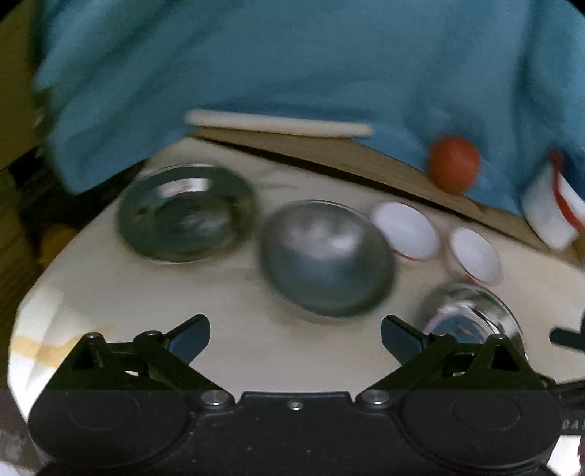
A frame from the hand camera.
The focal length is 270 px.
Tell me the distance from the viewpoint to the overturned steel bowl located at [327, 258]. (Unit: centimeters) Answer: 24.9 centimeters
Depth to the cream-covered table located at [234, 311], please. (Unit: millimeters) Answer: 213 millimeters
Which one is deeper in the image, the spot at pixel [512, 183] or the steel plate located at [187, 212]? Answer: The spot at pixel [512, 183]
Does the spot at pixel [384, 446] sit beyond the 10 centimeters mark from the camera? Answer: No
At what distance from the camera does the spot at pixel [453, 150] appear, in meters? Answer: 0.266 meters
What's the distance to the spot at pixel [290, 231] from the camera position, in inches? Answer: 9.5 inches
